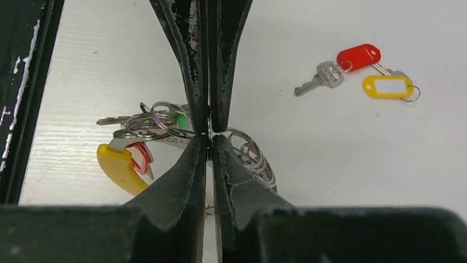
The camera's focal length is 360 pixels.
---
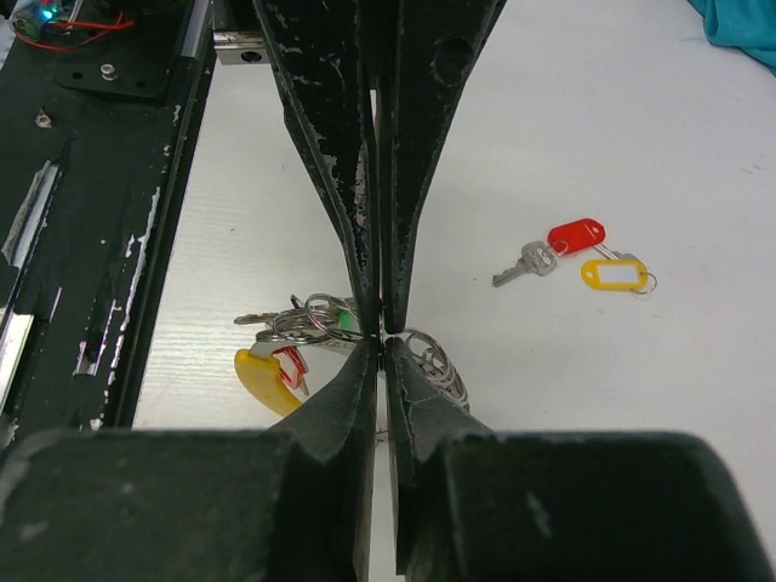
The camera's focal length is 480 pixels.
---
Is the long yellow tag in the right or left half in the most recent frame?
right
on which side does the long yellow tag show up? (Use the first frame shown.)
right
